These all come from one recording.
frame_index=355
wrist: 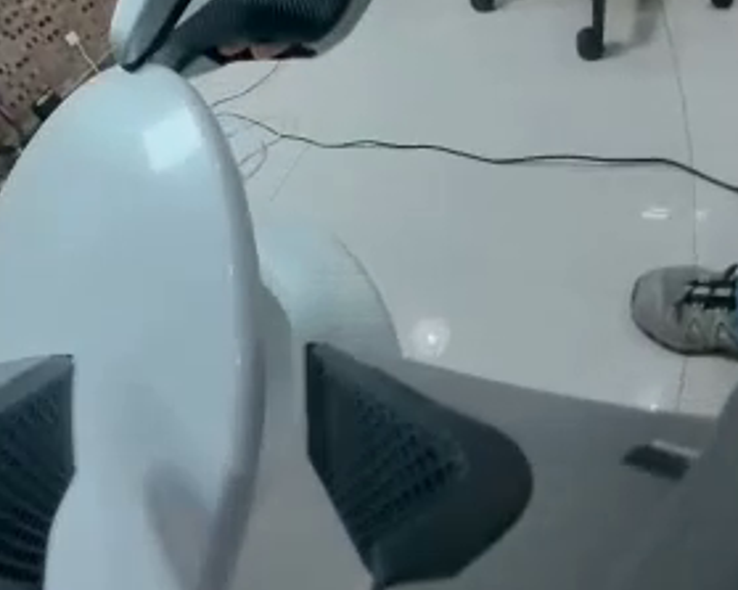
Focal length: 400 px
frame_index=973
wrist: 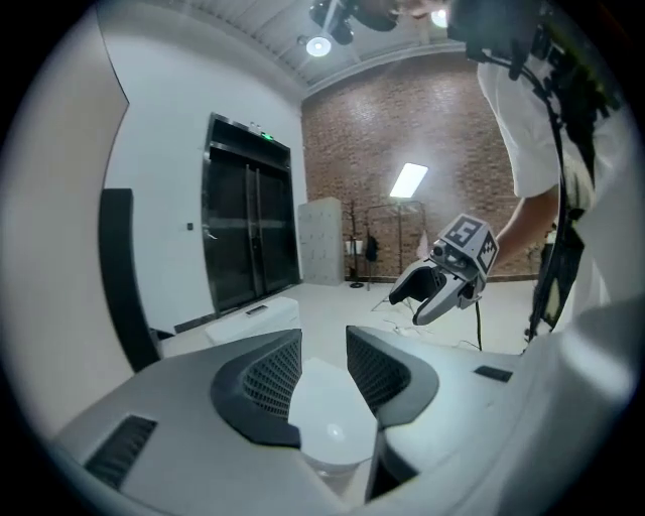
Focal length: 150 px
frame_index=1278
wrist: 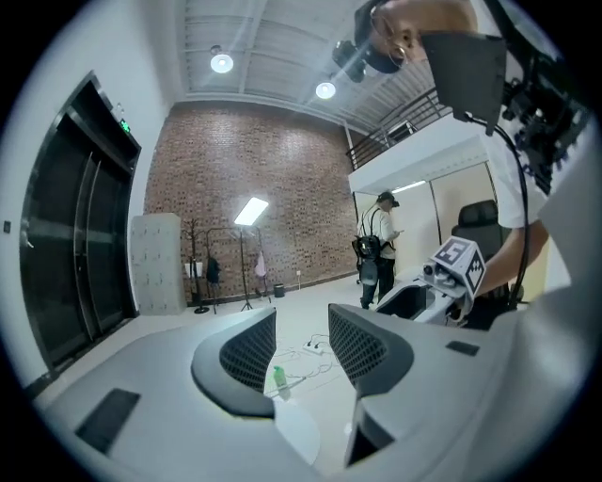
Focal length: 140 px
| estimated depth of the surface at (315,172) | 147 inches |
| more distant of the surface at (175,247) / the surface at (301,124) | the surface at (301,124) |
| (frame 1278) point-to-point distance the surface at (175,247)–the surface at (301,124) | 183 inches |
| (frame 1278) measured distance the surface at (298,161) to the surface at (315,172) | 22 inches |
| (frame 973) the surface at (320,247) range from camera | 126 inches |
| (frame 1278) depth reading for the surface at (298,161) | 141 inches |
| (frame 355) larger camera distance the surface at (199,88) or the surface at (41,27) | the surface at (41,27) |
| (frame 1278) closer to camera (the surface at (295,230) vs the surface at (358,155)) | the surface at (295,230) |
